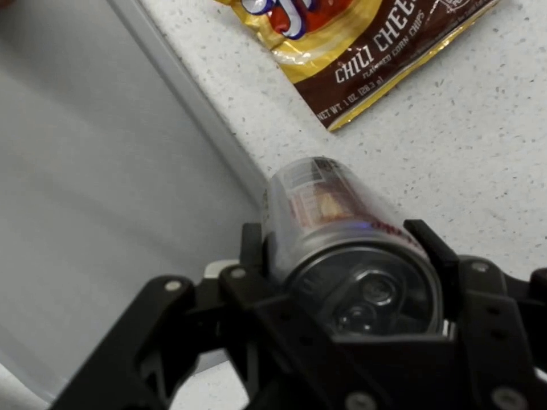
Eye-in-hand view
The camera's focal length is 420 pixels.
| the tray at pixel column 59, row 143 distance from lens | 11 inches |
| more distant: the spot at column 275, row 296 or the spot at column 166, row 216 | the spot at column 166, row 216 |
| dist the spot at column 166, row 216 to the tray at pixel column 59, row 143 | 3 inches |
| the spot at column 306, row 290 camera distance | 5 inches |
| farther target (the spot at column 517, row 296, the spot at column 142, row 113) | the spot at column 142, row 113 |
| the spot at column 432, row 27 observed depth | 9 inches |
